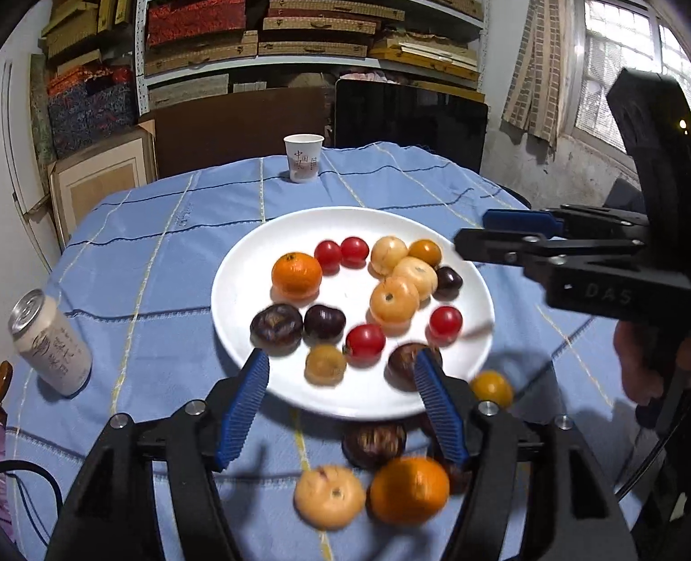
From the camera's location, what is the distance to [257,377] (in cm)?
9.9

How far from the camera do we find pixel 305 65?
1067mm

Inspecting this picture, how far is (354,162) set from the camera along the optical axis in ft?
1.924

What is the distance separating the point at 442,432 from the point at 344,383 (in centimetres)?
12.7

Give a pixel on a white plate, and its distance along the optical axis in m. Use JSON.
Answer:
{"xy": [254, 275], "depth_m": 0.263}

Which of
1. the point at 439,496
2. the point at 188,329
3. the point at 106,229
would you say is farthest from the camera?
the point at 106,229

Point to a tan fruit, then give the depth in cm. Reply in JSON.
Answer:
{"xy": [329, 497], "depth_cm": 11.6}

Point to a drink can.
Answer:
(51, 343)

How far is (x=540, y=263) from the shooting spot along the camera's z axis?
0.095 metres

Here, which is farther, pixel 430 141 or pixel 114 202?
pixel 430 141

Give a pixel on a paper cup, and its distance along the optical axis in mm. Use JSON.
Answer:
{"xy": [303, 157], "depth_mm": 451}

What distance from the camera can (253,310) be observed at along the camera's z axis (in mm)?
237

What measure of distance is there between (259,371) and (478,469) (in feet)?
0.282

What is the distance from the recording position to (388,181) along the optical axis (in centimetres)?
51.4

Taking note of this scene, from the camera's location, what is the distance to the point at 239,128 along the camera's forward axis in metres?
1.069

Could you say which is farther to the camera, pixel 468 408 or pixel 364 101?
pixel 364 101

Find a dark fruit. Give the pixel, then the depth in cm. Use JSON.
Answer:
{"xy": [374, 443], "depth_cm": 15.1}

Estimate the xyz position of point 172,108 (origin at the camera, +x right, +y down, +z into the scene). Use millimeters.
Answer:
(-770, -778, 890)

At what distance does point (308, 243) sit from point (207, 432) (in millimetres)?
263

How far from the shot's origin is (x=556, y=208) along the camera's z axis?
5.77 inches

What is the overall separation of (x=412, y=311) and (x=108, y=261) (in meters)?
0.394

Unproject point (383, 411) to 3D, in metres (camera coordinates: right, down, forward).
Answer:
(0.023, 0.079, 0.153)
